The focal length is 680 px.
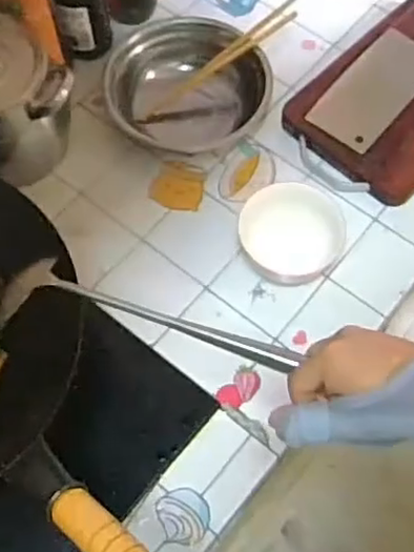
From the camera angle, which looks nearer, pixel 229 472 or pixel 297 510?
pixel 229 472

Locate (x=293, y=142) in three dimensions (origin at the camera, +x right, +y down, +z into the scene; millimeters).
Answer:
(108, -165, 840)

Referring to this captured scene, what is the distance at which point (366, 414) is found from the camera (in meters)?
0.44

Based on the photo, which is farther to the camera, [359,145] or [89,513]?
[359,145]

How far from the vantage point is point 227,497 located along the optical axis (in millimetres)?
669

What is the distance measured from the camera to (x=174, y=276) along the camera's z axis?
775mm

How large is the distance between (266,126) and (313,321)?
26.3cm

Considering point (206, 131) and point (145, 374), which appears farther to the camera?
point (206, 131)

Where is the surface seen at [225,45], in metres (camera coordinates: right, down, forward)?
(0.023, -0.284, 0.845)

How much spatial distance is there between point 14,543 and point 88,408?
150 millimetres

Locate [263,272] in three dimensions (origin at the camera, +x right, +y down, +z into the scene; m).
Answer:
(0.064, -0.003, 0.763)

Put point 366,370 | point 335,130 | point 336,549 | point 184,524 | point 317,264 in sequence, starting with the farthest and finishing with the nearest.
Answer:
1. point 336,549
2. point 335,130
3. point 317,264
4. point 184,524
5. point 366,370

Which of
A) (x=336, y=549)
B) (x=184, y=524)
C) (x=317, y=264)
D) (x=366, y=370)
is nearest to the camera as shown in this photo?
(x=366, y=370)

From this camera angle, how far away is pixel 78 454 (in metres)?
0.67

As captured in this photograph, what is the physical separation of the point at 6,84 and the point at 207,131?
0.819 ft

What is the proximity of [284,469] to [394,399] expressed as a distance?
3.307 ft

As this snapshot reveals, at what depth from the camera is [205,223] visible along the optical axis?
2.648ft

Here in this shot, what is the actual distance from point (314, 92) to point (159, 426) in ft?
1.49

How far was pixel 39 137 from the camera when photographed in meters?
0.79

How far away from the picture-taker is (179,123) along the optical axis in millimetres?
872

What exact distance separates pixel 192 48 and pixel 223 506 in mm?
539

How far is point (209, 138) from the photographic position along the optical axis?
874 mm

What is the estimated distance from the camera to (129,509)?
659 millimetres
